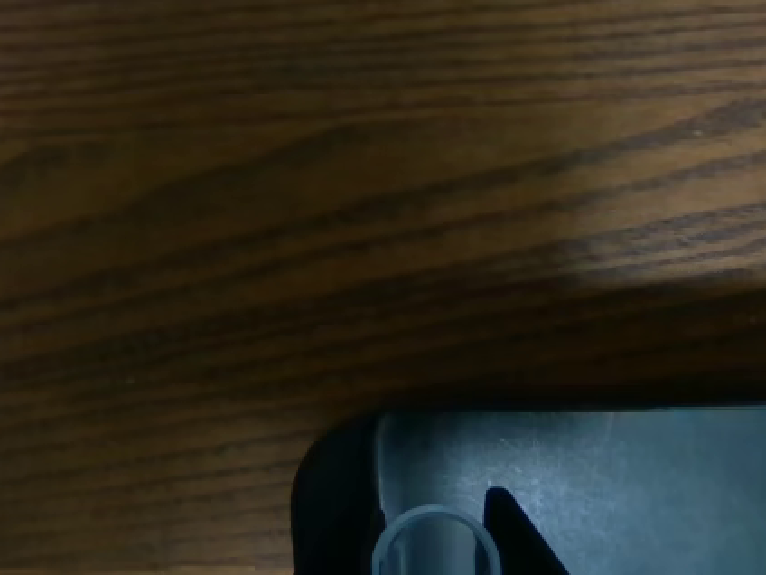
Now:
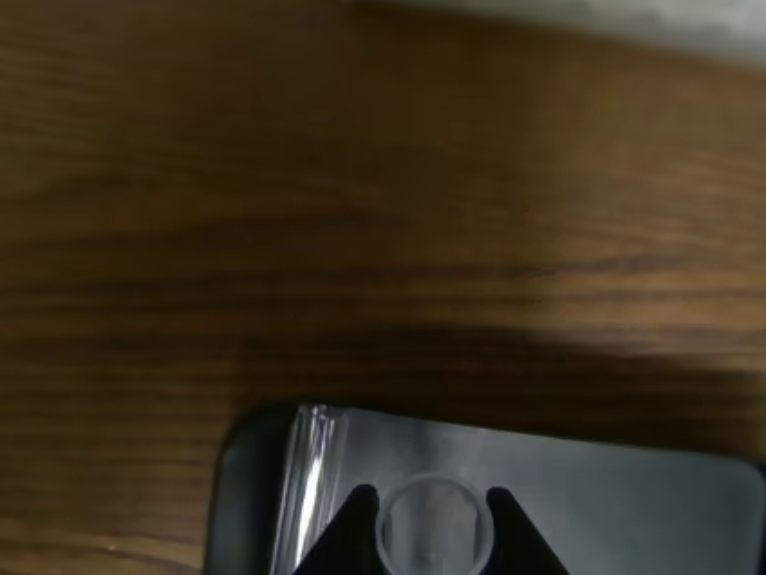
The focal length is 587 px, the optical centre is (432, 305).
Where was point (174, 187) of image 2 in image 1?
[119, 150]
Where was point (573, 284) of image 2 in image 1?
[641, 166]
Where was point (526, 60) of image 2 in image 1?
out of view
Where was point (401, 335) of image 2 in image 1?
[432, 275]
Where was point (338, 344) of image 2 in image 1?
[356, 302]
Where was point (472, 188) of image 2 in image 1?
[485, 68]
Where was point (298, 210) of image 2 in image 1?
[272, 145]
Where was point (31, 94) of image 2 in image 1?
out of view
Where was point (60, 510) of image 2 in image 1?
[86, 550]
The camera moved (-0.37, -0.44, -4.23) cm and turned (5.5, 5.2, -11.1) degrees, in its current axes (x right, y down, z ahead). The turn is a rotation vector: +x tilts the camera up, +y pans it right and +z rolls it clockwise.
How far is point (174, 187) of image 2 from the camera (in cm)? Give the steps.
Match in image 1: (119, 150)
Lens distortion: small
Without the rotation = (119, 150) rotated by (-5.5, -5.2, 11.1) degrees = (89, 139)
Disparity in x = 89 - 174 = -85 px
Pixels from centre = 89 - 432 = -343 px
Depth = (focal length * move right - pixels from centre * move ahead) / disparity = (587 * (-0.37) - (-343) * (-4.23)) / (-85) = (-217.19 - 1450.89) / (-85) = -1668.08 / (-85) = 19.6 cm
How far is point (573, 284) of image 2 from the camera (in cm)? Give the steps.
Match in image 1: (641, 166)
Lens distortion: small
Without the rotation = (641, 166) rotated by (-5.5, -5.2, 11.1) degrees = (597, 263)
Disparity in x = 597 - 573 = 24 px
Pixels from centre = 597 - 432 = 165 px
Depth = (focal length * move right - pixels from centre * move ahead) / disparity = (587 * (-0.37) - 165 * (-4.23)) / 24 = (-217.19 - (-697.95)) / 24 = 480.76 / 24 = 20.0 cm
